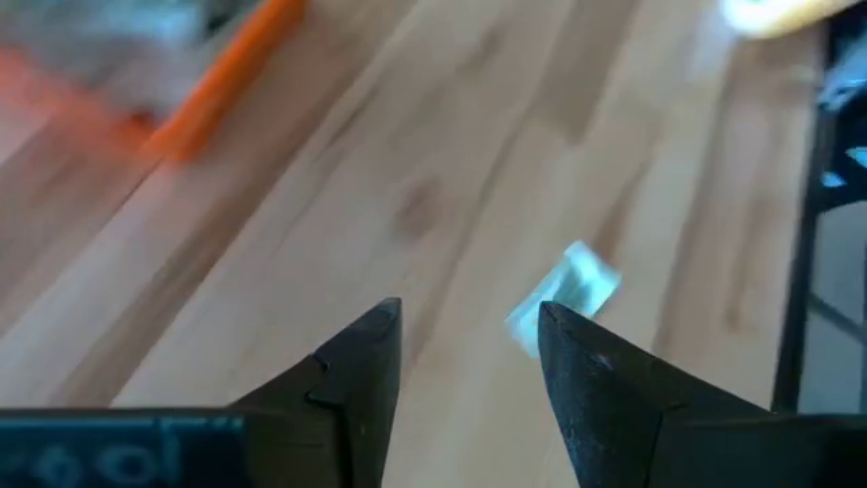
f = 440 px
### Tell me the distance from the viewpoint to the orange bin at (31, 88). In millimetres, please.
182 millimeters

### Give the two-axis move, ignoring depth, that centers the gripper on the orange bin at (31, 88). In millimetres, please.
Left 180 millimeters and up 56 millimeters

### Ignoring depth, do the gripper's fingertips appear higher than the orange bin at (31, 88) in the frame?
No

